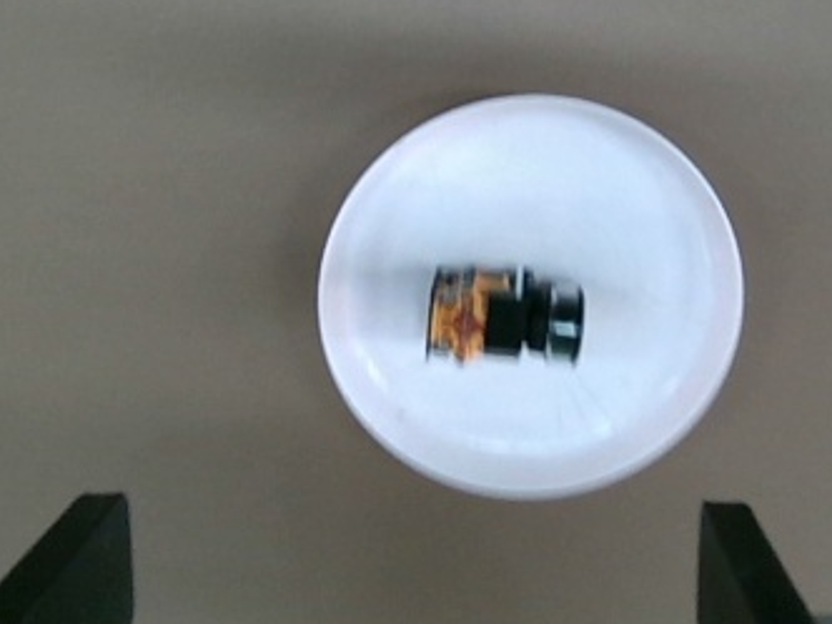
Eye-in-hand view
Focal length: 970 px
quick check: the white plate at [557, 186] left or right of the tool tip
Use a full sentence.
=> To reach the white plate at [557, 186], the hand has to go right.
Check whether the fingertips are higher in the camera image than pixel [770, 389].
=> No.
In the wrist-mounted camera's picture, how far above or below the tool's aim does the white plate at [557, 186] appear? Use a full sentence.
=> In tool coordinates, the vertical delta from the gripper's pointing axis to the white plate at [557, 186] is 2.3 centimeters up.
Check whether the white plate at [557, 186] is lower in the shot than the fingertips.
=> No.
